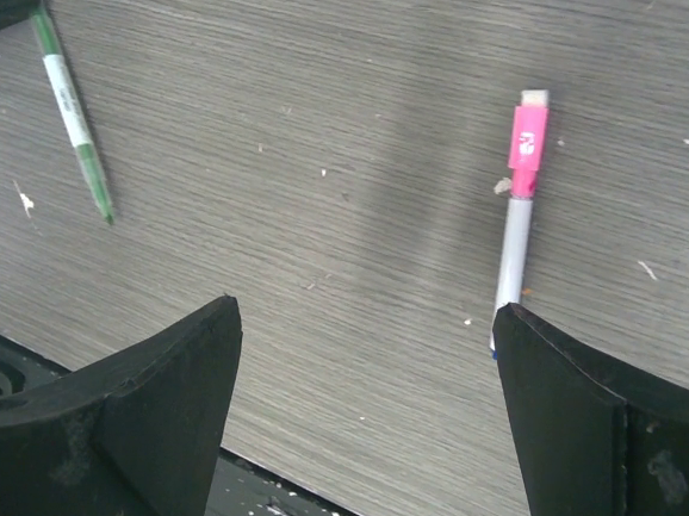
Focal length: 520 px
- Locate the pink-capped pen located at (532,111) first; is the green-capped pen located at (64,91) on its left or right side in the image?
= left
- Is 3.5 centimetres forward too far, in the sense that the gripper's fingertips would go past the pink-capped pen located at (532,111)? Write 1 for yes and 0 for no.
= 0
